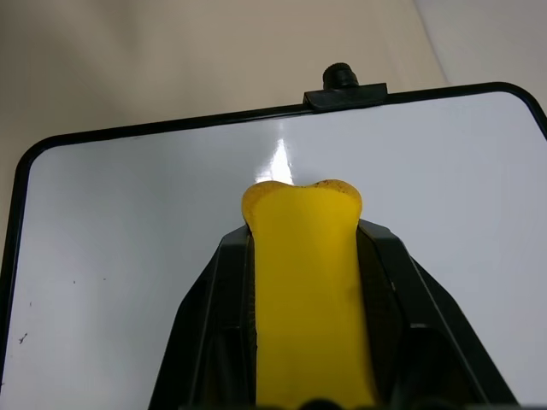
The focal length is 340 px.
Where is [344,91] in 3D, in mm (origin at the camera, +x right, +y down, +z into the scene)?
(28, -41, 123)

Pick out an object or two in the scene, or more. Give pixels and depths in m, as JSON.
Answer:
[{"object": "eraser", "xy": [302, 281], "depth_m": 0.081}]

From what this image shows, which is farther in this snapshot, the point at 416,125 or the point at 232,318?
the point at 416,125

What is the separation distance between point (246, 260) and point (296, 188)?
0.99 inches

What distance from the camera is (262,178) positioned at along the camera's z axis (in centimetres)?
11.5

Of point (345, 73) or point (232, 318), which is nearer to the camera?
point (232, 318)

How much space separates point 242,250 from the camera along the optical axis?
82 mm

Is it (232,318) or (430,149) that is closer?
(232,318)

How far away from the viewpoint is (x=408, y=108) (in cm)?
12.5

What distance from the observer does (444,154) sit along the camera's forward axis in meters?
0.119

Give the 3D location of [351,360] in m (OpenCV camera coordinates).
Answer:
(0.018, 0.034, 0.073)

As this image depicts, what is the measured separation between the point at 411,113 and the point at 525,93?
4.7 cm

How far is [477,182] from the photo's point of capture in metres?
0.117

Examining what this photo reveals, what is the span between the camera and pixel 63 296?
0.098 metres

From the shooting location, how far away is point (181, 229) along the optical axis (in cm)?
10.7

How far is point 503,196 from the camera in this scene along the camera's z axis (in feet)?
0.379

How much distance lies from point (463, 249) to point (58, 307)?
125 millimetres

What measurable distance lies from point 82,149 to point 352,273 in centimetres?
9.5
